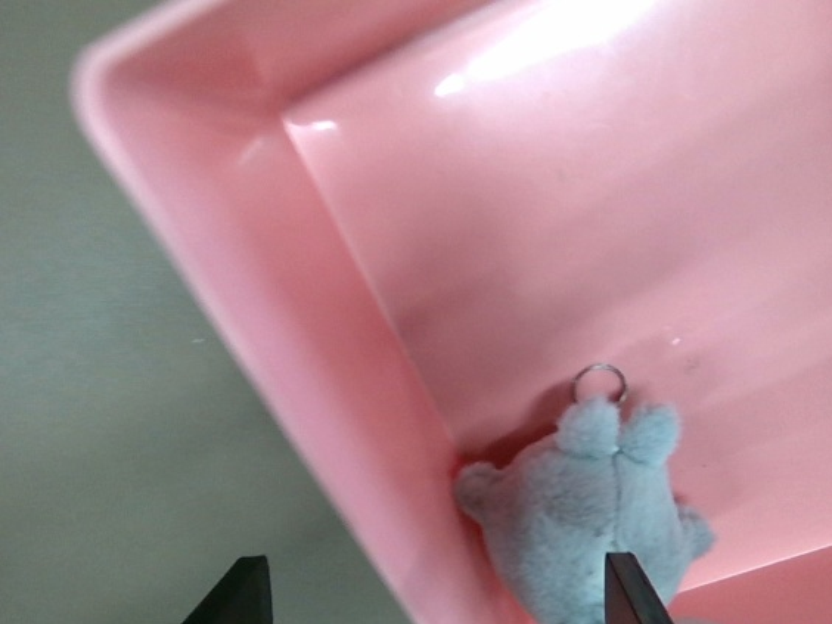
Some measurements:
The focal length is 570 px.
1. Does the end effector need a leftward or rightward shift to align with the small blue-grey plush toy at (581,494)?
Right.
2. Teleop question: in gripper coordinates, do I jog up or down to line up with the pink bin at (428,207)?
Go up.
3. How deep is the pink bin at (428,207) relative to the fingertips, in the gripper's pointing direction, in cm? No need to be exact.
Estimated 8cm.
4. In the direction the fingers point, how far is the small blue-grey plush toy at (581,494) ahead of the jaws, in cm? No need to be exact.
Approximately 5cm.
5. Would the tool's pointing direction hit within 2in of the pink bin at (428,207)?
nope
